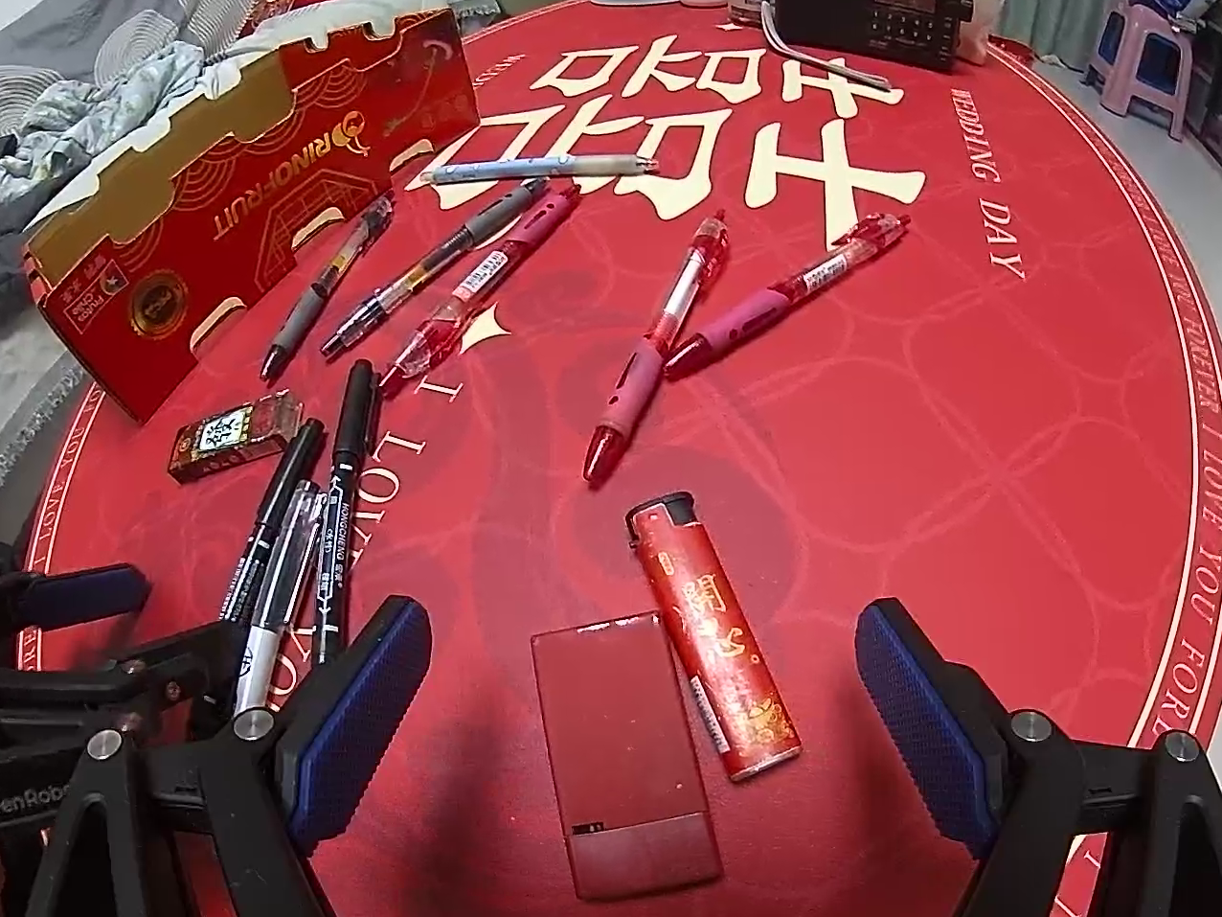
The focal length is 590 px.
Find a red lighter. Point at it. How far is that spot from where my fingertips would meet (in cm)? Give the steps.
Where the fingertips would meet: at (646, 601), depth ~ 12.9 cm
Red lighter: at (718, 638), depth ~ 13.8 cm
Forward = object depth - fingertip depth = 13.8 - 12.9 = 0.9 cm
Right of the fingertips ~ 1.8 cm
Down from the fingertips ~ 1.2 cm
Straight-line distance = sqrt(forward**2 + right**2 + down**2) = sqrt(0.9**2 + 1.8**2 + 1.2**2) = 2.3 cm
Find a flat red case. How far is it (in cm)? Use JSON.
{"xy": [627, 753], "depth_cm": 12.3}
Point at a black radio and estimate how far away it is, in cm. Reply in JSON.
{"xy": [871, 11], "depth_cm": 35.7}
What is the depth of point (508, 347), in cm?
21.7
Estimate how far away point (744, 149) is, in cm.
29.4
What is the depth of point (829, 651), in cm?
14.0
